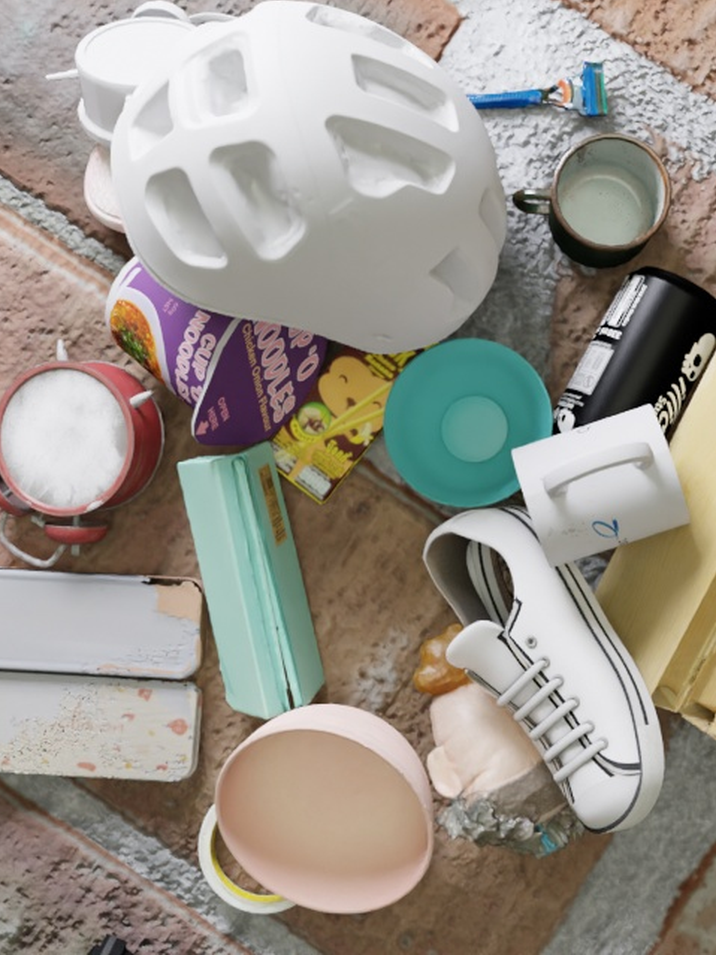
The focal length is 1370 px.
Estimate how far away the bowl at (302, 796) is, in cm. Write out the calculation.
Edge pixels: (201, 832), (434, 832)
True span parallel to the image plane ≈ 16.0 cm
Span in the image = 434 - 201 = 233 px
Depth = focal length × true span / span in the image = 1370 × 16.0 / 233 = 94.1 cm
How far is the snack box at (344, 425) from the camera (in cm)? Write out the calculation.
Edge pixels: (415, 351), (309, 496)
True span parallel to the image plane ≈ 13.4 cm
Span in the image = √((415 - 309)² + (496 - 351)²) = 180 px
Depth = focal length × true span / span in the image = 1370 × 13.4 / 180 = 102.0 cm
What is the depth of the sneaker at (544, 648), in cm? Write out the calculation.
Edge pixels: (441, 523), (659, 794)
True span parallel to the image plane ≈ 23.4 cm
Span in the image = √((659 - 441)² + (794 - 523)²) = 348 px
Depth = focal length × true span / span in the image = 1370 × 23.4 / 348 = 92.1 cm
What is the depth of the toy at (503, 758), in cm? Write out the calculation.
Edge pixels: (423, 643), (545, 855)
True span parallel to the image plane ≈ 17.4 cm
Span in the image = √((545 - 423)² + (855 - 643)²) = 245 px
Depth = focal length × true span / span in the image = 1370 × 17.4 / 245 = 97.3 cm
